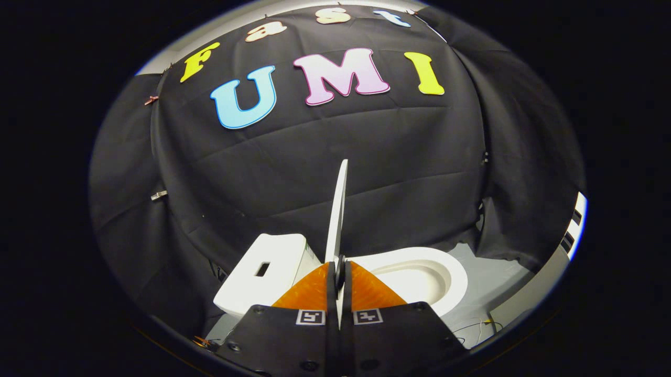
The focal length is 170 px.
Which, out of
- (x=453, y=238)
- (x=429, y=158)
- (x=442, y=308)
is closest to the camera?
(x=442, y=308)

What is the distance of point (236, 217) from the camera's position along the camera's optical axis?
0.740 meters

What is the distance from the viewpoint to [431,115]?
0.650 m

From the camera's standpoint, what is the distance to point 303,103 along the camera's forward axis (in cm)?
59.8

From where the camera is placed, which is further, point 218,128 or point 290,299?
point 218,128

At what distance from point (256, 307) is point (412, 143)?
81.2 centimetres

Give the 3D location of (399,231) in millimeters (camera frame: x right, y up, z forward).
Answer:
(318, -220, 869)

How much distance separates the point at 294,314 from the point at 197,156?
899 millimetres

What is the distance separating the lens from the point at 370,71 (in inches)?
21.67

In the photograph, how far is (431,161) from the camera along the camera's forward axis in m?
0.738

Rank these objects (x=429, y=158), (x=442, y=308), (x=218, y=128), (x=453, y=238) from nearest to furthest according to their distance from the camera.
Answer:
1. (x=442, y=308)
2. (x=218, y=128)
3. (x=429, y=158)
4. (x=453, y=238)

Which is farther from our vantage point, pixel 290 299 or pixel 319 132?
pixel 319 132

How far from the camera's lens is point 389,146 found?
697 millimetres

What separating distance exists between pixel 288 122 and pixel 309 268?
628 millimetres

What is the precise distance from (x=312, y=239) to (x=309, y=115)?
0.656 metres

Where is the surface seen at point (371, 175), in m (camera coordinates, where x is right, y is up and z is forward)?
(0.139, 0.100, 0.739)

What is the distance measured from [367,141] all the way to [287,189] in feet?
1.362

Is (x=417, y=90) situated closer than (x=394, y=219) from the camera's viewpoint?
Yes

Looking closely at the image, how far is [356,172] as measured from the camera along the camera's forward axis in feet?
2.381

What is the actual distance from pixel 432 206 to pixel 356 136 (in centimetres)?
57.9

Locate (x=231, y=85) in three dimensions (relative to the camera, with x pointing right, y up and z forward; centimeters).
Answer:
(-49.4, 57.6, 50.1)

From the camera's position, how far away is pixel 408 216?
2.760ft

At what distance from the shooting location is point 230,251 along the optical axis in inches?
32.37
